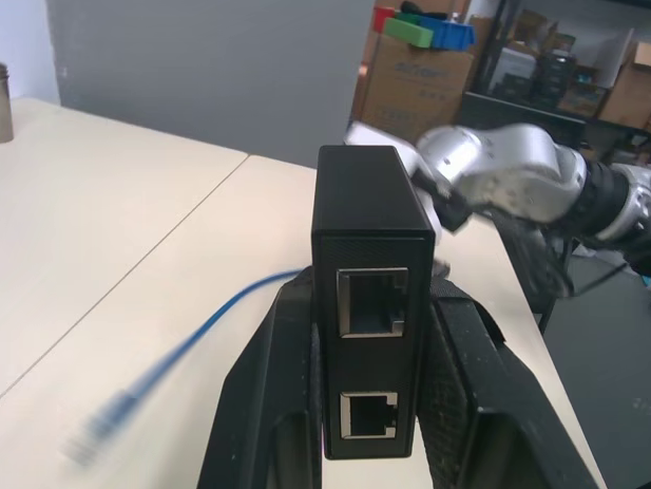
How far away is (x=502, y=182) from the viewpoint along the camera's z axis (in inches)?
12.17

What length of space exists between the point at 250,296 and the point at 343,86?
49.8cm

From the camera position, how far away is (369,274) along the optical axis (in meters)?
0.070

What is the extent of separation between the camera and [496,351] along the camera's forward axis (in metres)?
0.064

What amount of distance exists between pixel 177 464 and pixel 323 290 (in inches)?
8.24

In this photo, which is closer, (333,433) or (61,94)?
(333,433)

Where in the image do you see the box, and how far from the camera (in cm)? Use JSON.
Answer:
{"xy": [371, 300], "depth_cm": 7.2}

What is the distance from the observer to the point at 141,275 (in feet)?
1.235

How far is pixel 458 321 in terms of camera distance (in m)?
0.070

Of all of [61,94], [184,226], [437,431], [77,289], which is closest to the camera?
[437,431]

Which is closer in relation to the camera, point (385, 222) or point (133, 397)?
point (385, 222)

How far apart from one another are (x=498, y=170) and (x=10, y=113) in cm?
64.2

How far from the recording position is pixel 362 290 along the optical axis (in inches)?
2.80

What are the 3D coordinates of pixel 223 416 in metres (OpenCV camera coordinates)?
(-0.015, 0.026, 0.061)

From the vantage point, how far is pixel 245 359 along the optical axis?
2.63 inches

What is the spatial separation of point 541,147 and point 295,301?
0.293 m

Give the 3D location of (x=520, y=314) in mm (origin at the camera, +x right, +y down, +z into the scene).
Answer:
(203, 73, 428)

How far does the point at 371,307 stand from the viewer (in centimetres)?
7.2
